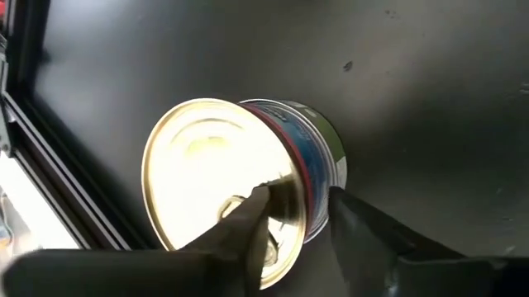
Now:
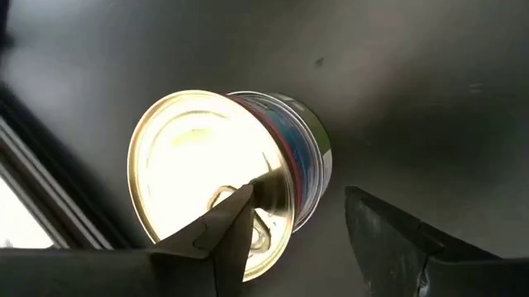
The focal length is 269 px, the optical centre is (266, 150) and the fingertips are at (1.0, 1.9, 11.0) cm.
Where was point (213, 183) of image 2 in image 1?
[224, 192]
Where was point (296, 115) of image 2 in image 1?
[308, 122]
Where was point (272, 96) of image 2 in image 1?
[284, 104]
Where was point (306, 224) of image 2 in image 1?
[319, 234]
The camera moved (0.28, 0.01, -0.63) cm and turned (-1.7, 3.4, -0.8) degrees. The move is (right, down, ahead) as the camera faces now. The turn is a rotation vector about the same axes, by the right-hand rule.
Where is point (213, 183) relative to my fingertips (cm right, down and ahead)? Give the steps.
Match in image 1: (224, 192)
Lens distortion: small
Corrected for the turn = (224, 192) rotated by (1.7, -3.4, 0.8) degrees = (207, 184)
Disparity in x = 207 - 213 = -6 px, too small to triangulate
Depth by eye ≈ 10.4 cm
Right of the camera = (x - centre x) × depth / focal length = (213 - 266) × 10.4 / 269 = -2.0 cm
Down from the camera = (y - centre y) × depth / focal length = (183 - 150) × 10.4 / 269 = 1.3 cm
Offset = (right, down, depth) - fingertips = (-2.0, 1.3, 10.4) - (1.0, 1.9, 11.0) = (-3.0, -0.6, -0.6) cm
Between the fingers? maybe
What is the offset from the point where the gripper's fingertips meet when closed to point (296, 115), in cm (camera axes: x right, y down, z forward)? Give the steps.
Match in image 1: (308, 122)
Lens distortion: small
Corrected for the turn = (308, 122) rotated by (1.7, -3.4, 0.8) degrees = (292, 115)
Disparity in x = 292 - 296 = -4 px, too small to triangulate
Depth by eye ≈ 12.4 cm
Right of the camera = (x - centre x) × depth / focal length = (296 - 266) × 12.4 / 269 = 1.4 cm
Down from the camera = (y - centre y) × depth / focal length = (115 - 150) × 12.4 / 269 = -1.6 cm
Offset = (right, down, depth) - fingertips = (1.4, -1.6, 12.4) - (1.0, 1.9, 11.0) = (0.4, -3.5, 1.4) cm
Between the fingers? no
